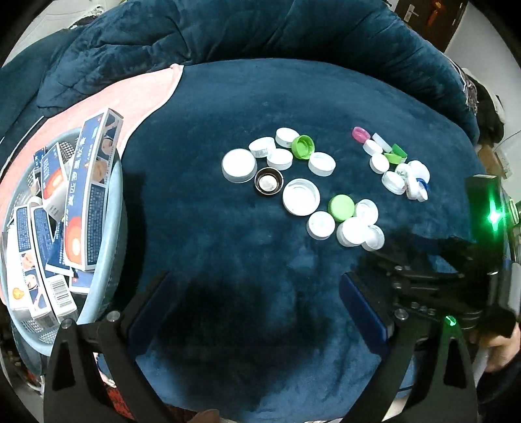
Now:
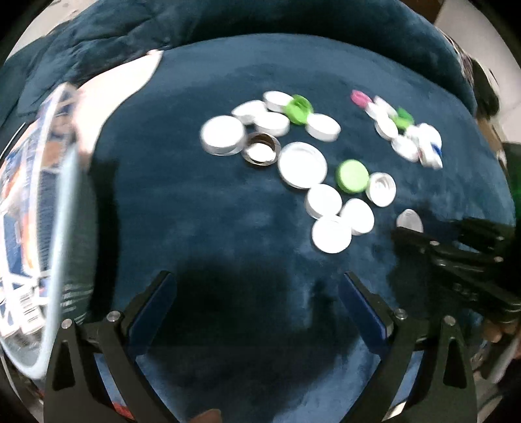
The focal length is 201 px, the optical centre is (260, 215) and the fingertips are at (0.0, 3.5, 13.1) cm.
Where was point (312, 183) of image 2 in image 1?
[306, 212]
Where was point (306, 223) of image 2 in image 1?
[299, 243]
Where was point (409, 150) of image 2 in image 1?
[396, 185]
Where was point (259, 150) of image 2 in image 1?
[267, 181]
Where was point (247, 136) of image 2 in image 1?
[258, 169]
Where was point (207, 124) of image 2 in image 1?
[226, 155]
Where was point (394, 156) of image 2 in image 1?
[382, 190]
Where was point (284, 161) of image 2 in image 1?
[285, 193]
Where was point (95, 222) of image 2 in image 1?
[125, 225]
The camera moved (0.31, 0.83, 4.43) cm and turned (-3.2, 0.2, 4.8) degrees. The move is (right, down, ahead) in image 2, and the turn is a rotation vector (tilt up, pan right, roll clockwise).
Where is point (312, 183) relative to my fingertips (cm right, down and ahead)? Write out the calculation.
Same point in image 1: (306, 212)
Lens distortion: small
With the camera's turn undone = (306, 212) rotated by (3.2, -0.2, -4.8) degrees = (305, 197)
Shift in y = 197 − 183 = 14 px
Pixels from centre = 197 − 215 = -18 px
Depth = (focal length × move down − pixels from centre × move ahead) ÷ shift = (201 × 0.83 − (-18) × 4.43) ÷ 14 = (166.83 − (-79.74)) ÷ 14 = 246.57 ÷ 14 = 17.6 cm
Right of the camera ≈ 4.7 cm
Down from the camera ≈ -3.0 cm
Offset = (right, down, depth) − fingertips = (4.7, -3.0, 17.6) − (0.0, 3.5, 13.1) = (4.7, -6.5, 4.5) cm
Between the fingers? no
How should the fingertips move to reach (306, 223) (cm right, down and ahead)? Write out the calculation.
Same point in image 1: (299, 243)
Lens distortion: small
With the camera's turn undone = (299, 243) rotated by (3.2, -0.2, -4.8) degrees = (300, 228)
Shift in x = 300 − 306 = -6 px, too small to triangulate
Depth by eye ≈ 16.1 cm
Right of the camera = (x − centre x) × depth ÷ focal length = (306 − 260) × 16.1 ÷ 201 = 3.7 cm
Down from the camera = (y − centre y) × depth ÷ focal length = (223 − 215) × 16.1 ÷ 201 = 0.6 cm
Offset = (right, down, depth) − fingertips = (3.7, 0.6, 16.1) − (0.0, 3.5, 13.1) = (3.7, -2.9, 3.0) cm
Between the fingers? no
